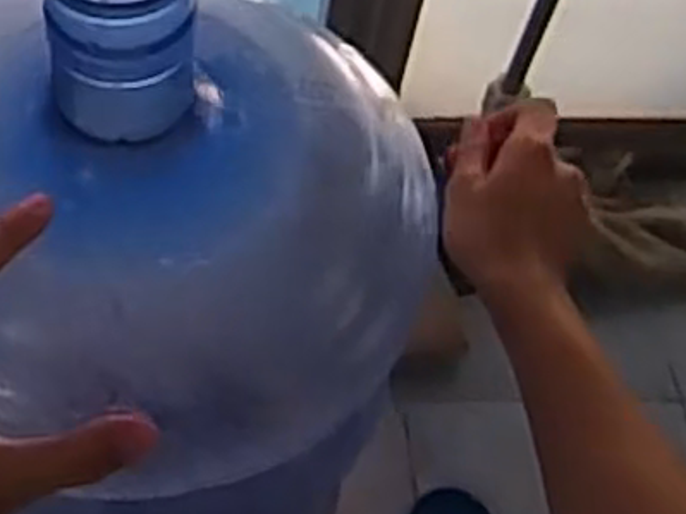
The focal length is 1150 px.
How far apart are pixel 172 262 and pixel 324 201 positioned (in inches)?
2.76

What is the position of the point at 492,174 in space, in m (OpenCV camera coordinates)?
(0.082, -0.048, 0.690)

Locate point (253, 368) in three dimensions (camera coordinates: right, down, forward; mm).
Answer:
(-35, 43, 446)

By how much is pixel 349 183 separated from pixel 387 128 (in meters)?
0.04

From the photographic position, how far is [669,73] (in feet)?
2.96

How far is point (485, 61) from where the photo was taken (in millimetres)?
859

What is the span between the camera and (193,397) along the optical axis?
0.43 meters

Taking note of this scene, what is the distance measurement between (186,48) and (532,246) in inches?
12.17

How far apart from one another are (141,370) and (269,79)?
0.14 meters

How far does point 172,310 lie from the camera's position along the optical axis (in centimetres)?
42.9

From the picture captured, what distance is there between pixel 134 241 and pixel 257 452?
0.10 metres

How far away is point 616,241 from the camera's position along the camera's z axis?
0.91m

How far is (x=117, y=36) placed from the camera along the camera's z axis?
1.257 feet

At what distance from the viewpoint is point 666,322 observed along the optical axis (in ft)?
2.99

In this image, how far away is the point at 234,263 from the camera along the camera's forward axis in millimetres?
440

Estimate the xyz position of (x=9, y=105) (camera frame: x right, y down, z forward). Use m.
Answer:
(-0.134, -0.061, 0.449)

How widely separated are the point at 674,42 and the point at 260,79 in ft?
1.62

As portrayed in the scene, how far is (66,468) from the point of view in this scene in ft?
1.34
